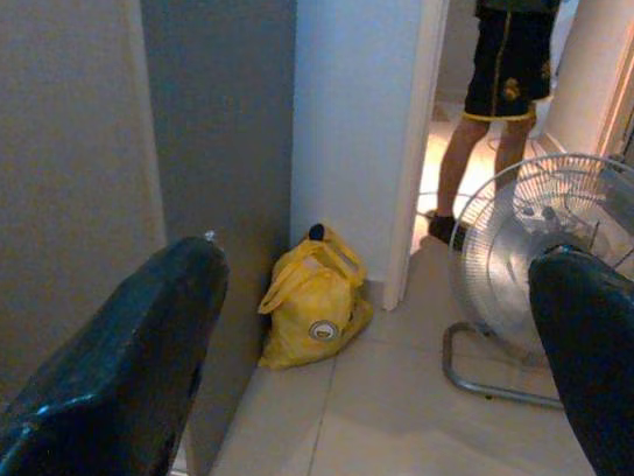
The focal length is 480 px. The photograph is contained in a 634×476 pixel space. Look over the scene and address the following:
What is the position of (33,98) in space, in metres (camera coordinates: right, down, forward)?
(-0.350, -0.172, 0.599)

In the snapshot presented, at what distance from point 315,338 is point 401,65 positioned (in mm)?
603

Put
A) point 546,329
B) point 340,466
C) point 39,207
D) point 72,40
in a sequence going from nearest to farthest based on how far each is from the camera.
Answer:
1. point 546,329
2. point 72,40
3. point 39,207
4. point 340,466

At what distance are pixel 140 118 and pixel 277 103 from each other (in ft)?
1.55

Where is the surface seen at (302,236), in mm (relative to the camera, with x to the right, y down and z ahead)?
(-37, -5, 1215)

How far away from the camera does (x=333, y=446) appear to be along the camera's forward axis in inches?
36.10

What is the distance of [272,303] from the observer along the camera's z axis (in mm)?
1013

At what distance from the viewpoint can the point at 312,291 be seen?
994 millimetres

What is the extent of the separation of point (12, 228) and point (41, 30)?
295 millimetres

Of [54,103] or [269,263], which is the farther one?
[269,263]

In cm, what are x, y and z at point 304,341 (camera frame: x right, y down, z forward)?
(-2.6, 21.9, 102.2)

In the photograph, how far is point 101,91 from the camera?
0.57 meters

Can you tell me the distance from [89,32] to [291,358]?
0.73 m

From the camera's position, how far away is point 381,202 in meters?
1.13

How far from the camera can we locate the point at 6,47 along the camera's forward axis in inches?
22.59

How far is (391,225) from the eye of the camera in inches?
45.39

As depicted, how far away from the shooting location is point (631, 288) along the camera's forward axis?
0.246 ft

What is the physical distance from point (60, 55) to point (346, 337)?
0.77 meters

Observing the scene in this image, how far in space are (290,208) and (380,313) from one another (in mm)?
360

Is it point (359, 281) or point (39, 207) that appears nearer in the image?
point (39, 207)

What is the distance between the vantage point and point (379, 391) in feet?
3.36

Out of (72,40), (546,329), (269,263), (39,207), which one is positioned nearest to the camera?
(546,329)

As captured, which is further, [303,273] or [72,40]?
[303,273]
